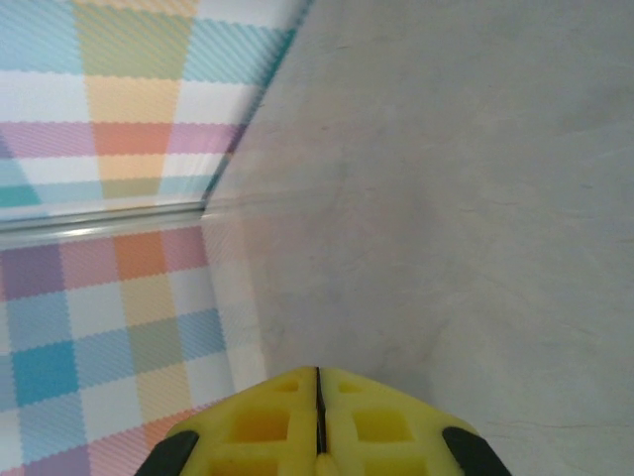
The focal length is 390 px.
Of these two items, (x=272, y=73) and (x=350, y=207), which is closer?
(x=350, y=207)

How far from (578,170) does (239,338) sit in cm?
56.8

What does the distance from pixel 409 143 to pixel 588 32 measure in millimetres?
100

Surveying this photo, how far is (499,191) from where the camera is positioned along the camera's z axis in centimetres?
18.2

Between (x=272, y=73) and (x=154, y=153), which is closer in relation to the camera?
(x=272, y=73)

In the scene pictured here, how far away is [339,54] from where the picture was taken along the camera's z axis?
0.28m

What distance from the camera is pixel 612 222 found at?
5.62 inches

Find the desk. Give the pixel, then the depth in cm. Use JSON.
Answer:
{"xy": [475, 198], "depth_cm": 19.4}

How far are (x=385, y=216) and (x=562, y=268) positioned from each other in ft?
0.38

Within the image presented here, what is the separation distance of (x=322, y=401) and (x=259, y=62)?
0.39 meters

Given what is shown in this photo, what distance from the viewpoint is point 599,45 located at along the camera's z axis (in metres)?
0.14

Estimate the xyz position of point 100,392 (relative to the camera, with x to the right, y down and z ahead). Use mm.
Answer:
(-370, 266, 673)

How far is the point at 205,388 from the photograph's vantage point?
2.451 ft

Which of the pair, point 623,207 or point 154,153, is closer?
point 623,207

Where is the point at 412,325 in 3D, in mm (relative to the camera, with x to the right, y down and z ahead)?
(65, 56, 251)

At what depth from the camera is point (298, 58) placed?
0.33 m

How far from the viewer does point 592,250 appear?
0.492 ft

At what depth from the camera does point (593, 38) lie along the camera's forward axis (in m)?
0.14
